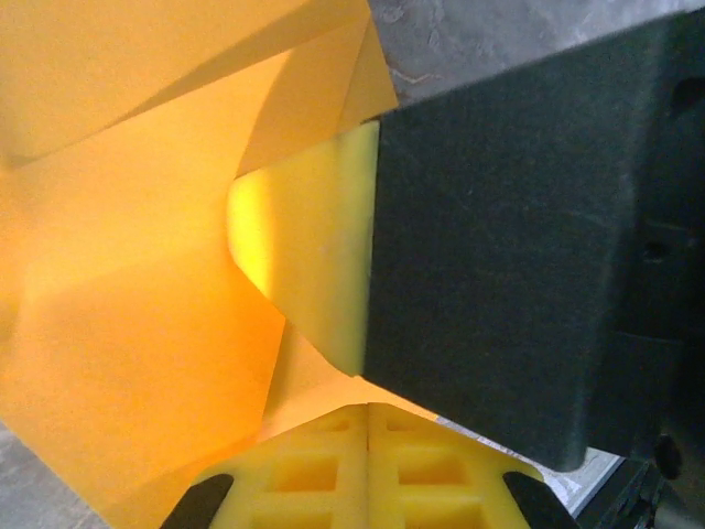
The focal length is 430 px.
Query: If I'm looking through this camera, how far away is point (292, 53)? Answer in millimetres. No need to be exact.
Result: 86
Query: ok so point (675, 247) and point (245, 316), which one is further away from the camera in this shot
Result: point (245, 316)
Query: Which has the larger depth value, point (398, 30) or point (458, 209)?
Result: point (398, 30)
